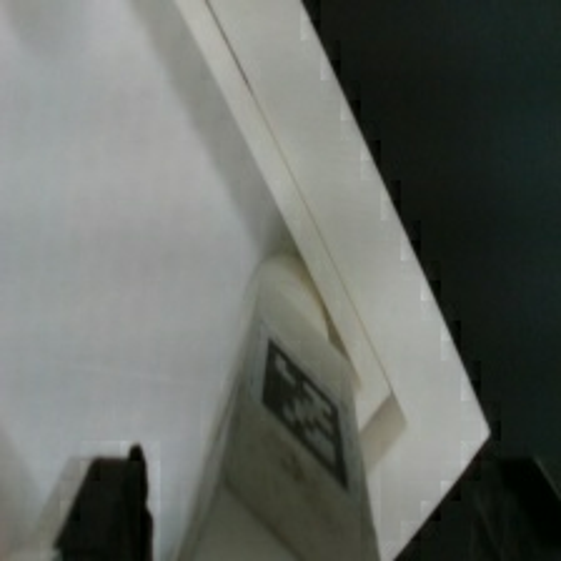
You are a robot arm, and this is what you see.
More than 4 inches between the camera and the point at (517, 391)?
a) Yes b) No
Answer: a
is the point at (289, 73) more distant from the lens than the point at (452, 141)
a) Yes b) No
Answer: b
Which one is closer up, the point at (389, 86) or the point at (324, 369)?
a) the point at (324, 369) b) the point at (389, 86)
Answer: a
